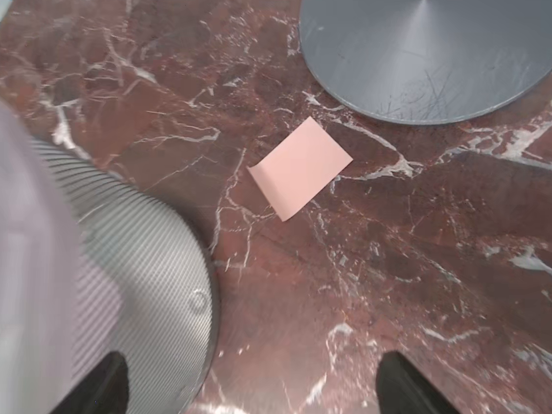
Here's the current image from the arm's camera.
Operator: How far to the side of the end effector does the pink sticky note at (309, 159) lie?
Robot: Right: 45 mm
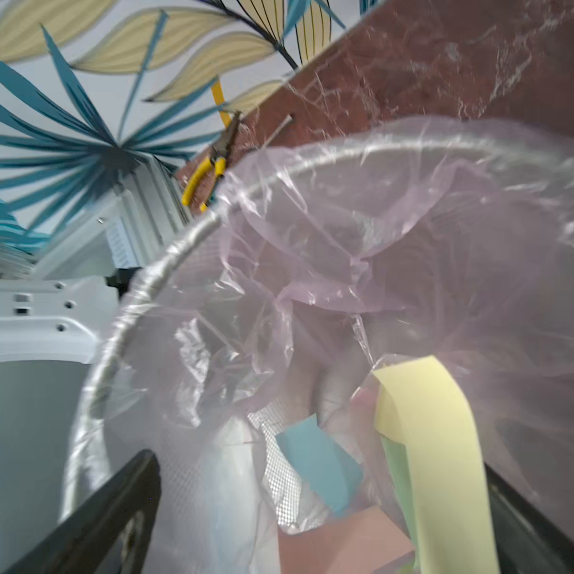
Operator: How far to the side of the end effector does the yellow note at (455, 497) lie?
Robot: Right: 35 mm
